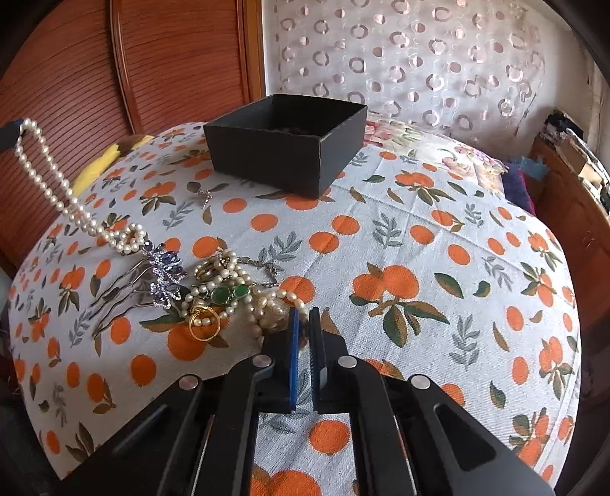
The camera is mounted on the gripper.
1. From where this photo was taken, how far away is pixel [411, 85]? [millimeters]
1339
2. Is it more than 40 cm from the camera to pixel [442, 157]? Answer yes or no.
Yes
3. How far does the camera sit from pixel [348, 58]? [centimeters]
138.6
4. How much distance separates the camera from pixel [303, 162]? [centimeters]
17.0
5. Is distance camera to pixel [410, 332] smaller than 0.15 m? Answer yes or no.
Yes
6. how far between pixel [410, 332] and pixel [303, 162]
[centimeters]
14.1
